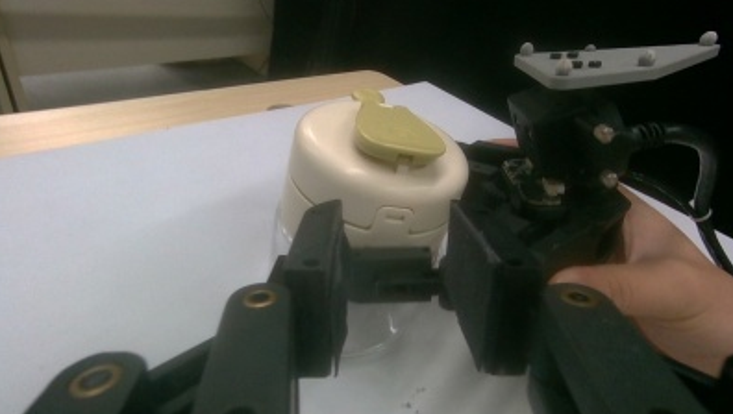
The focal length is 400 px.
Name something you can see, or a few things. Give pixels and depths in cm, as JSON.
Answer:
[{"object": "olive flip lid", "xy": [397, 135], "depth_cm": 15.3}]

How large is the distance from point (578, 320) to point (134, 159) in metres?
0.320

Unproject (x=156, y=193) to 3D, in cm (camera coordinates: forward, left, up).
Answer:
(27.7, 14.7, 1.0)

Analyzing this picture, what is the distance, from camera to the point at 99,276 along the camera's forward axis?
21.6cm

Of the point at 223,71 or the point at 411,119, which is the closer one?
the point at 411,119

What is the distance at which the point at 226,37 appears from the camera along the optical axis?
61.37 inches

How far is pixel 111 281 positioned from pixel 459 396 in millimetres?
199

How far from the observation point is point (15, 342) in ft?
0.586

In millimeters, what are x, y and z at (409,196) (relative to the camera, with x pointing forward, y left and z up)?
(150, -16, 4)

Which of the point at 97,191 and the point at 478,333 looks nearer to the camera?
the point at 478,333

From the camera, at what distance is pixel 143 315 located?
0.205 m

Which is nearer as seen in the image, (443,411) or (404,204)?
(404,204)

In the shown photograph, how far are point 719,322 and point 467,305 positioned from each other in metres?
0.134

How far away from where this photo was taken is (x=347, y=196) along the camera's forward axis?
0.150 meters

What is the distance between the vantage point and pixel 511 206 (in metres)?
0.177

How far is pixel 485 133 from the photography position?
1.661ft

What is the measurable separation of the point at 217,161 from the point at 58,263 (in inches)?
5.38

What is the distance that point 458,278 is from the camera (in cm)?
9.6
